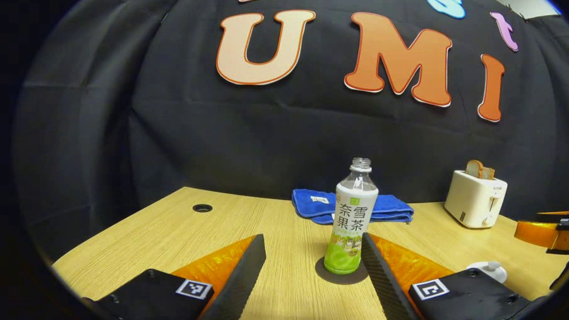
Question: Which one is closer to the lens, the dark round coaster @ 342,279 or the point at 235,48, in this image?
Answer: dark round coaster @ 342,279

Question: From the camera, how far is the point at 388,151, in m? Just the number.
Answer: 0.528

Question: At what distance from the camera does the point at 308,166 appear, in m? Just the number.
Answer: 0.560

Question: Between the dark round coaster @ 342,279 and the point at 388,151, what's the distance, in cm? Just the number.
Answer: 43.6

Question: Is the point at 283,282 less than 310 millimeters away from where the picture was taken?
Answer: yes

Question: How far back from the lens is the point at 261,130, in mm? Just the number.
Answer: 544

